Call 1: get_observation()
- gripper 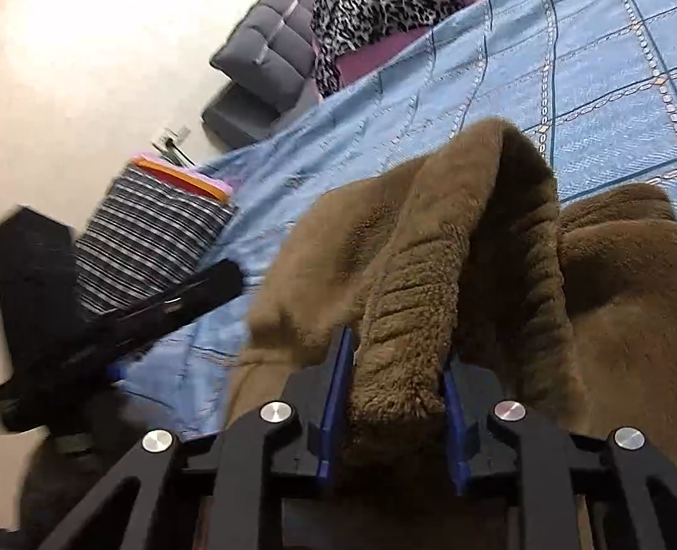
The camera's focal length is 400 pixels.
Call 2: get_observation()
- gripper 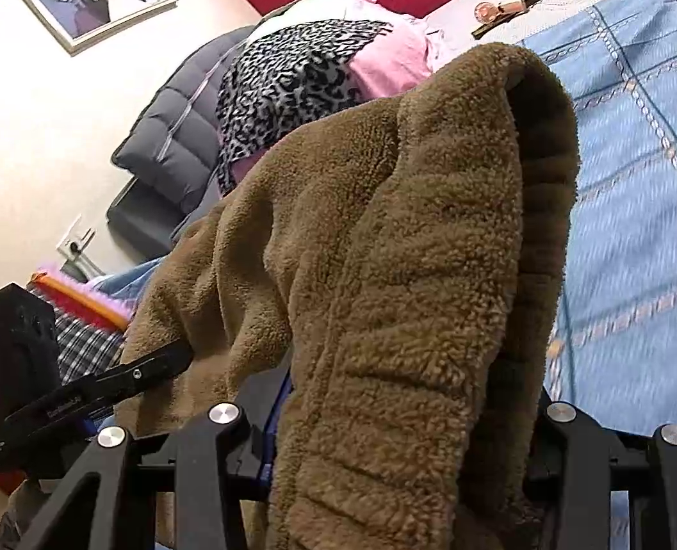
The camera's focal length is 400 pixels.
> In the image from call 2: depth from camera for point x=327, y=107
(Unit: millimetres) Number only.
993
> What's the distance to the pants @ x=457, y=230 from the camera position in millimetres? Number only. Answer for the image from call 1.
136
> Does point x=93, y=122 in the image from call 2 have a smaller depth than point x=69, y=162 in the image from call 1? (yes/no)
no
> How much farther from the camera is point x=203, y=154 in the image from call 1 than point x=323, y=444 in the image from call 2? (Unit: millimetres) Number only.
1443
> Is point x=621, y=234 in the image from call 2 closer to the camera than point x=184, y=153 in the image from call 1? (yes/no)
yes
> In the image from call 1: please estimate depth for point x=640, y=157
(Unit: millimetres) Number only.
218
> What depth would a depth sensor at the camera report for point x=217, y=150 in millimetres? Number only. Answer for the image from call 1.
1558
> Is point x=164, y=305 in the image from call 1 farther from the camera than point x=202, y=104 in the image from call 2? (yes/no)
no
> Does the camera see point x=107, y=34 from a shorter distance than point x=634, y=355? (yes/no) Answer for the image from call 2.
no
